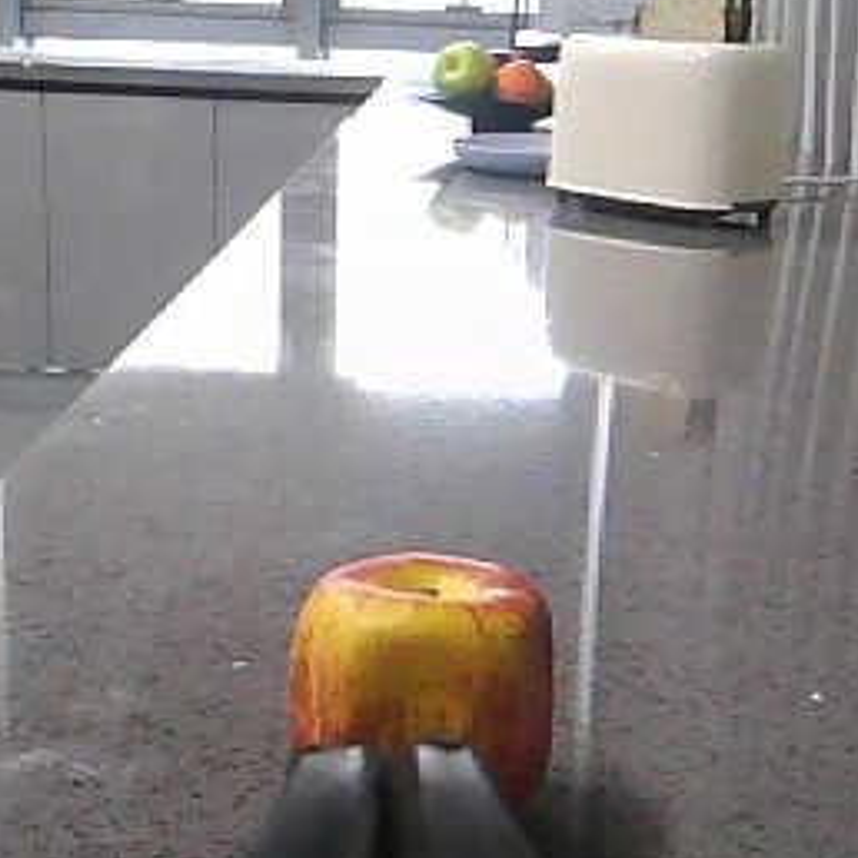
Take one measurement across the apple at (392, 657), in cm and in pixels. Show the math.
Physical size ~ 6.5 cm
Opposite edges: (295, 634), (553, 696)
Size in the image = sqrt((553 - 295)**2 + (696 - 634)**2) = 265 px
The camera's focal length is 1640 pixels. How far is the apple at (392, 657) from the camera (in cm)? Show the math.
Depth = focal length * physical size / size in the image = 1640 * 6.5 / 265 = 40.2 cm
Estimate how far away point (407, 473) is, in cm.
72.2
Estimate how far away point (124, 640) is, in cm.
53.0
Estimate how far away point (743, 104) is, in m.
1.521
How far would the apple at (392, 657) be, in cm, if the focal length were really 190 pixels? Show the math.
Depth = focal length * physical size / size in the image = 190 * 6.5 / 265 = 4.7 cm
